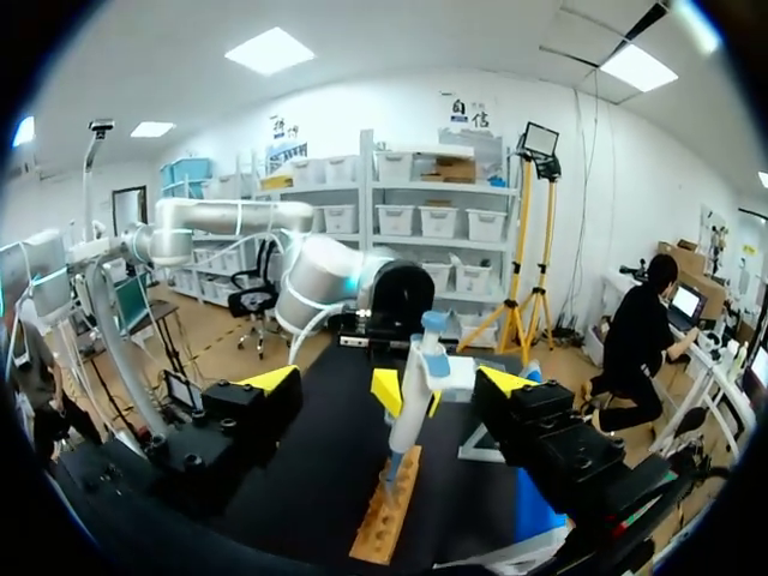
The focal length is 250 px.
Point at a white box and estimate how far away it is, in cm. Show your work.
Location: (438, 221)
Edges: (421, 222), (455, 222)
Apparent span = 455 − 421 = 34 px
Actual span ≈ 25.0 cm
Distance from the camera = focal length × actual span / apparent span = 250 × 25.0 / 34 = 183.8 cm
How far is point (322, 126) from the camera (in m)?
2.269
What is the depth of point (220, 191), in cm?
217.0
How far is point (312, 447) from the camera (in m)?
0.464
